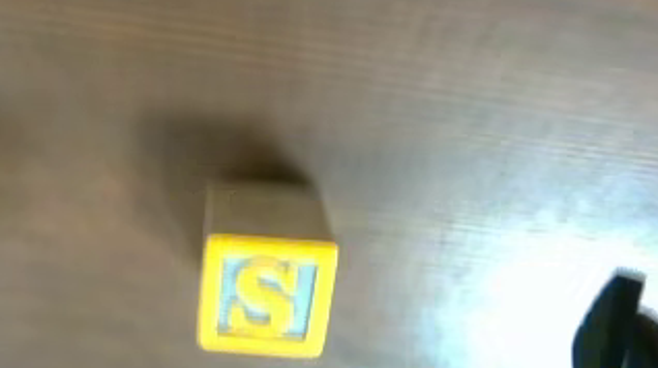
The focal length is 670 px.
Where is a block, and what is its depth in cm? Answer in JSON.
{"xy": [270, 251], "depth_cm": 14.8}
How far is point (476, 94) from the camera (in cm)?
16.8
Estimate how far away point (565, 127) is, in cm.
17.0
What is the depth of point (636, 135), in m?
0.171
